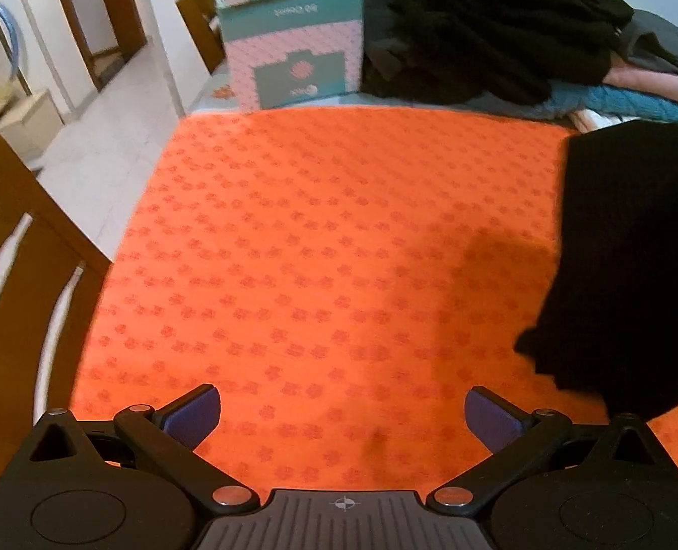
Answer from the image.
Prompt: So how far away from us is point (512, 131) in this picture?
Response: Approximately 43.8 cm

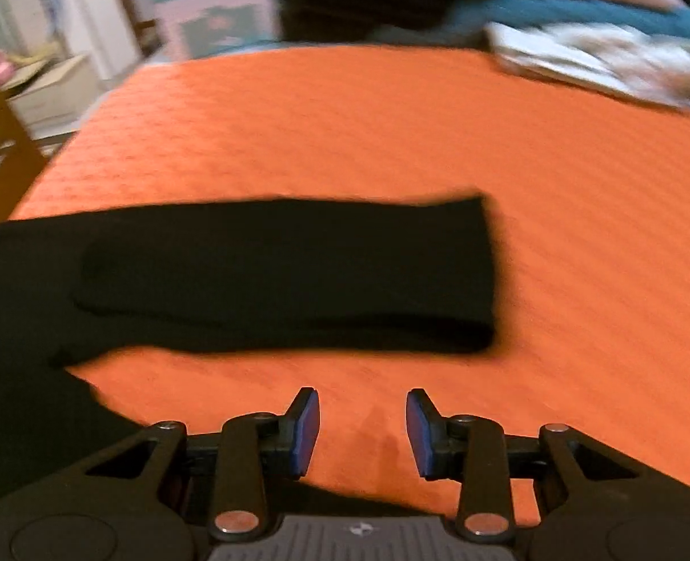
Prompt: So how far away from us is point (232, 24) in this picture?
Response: Approximately 52.4 cm

